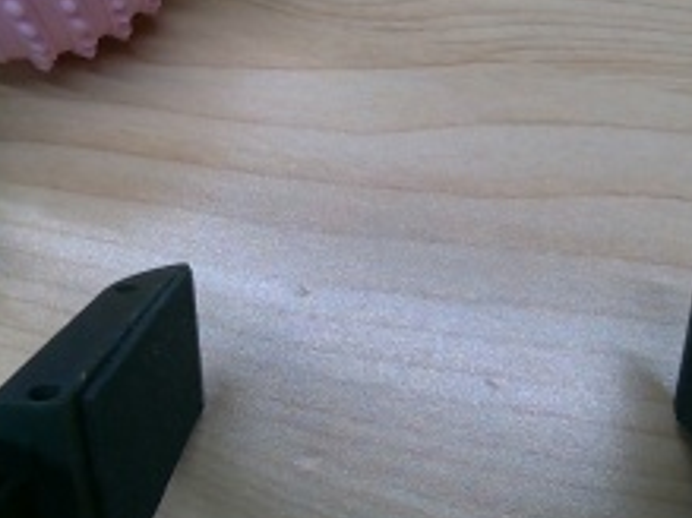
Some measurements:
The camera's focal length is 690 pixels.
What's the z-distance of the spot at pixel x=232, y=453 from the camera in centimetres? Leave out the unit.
9.9
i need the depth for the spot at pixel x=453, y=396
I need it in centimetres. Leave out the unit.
10.2
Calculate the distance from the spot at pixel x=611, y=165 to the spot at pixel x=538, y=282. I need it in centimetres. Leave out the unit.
2.9
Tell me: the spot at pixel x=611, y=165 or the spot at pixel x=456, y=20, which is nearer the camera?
spot at pixel x=611, y=165
